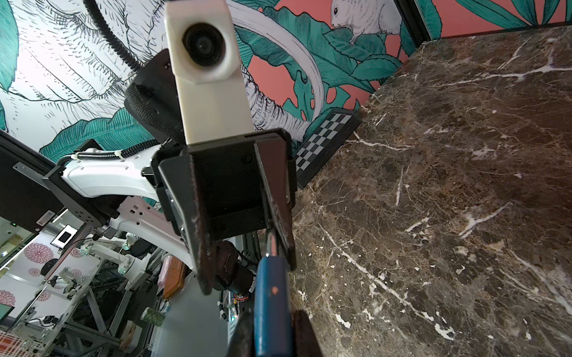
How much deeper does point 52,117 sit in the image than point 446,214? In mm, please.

234 mm

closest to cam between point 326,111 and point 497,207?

point 497,207

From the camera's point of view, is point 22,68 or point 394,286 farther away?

point 22,68

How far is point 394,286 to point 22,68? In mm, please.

928 mm

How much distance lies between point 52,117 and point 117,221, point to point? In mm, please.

452 mm

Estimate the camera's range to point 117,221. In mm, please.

393 mm

